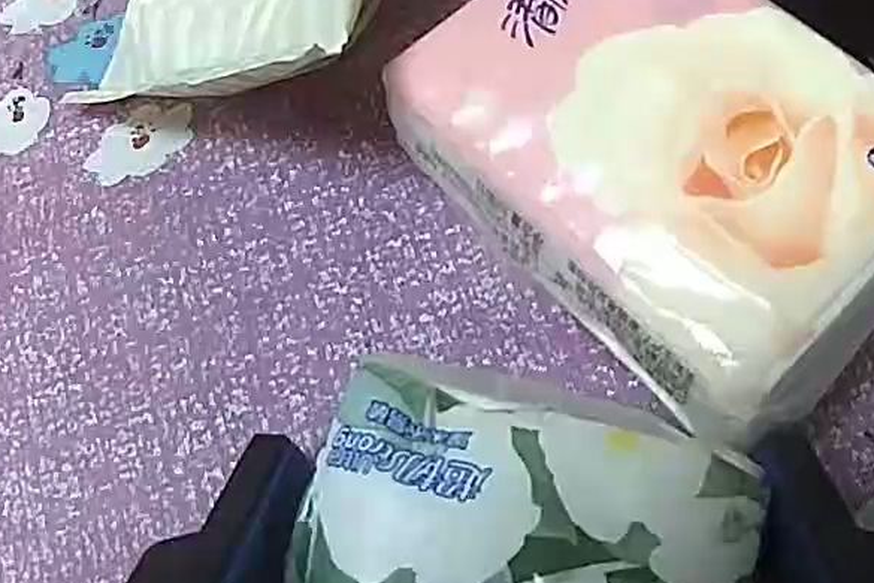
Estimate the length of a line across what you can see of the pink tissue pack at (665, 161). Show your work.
Physical span ~ 5.5 cm
Opposite edges: (550, 292), (793, 18)
Span in pixels = sqrt((793 - 550)**2 + (292 - 18)**2) = 366 px
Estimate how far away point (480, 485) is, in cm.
10.1
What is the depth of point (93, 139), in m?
0.162
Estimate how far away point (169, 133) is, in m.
0.161
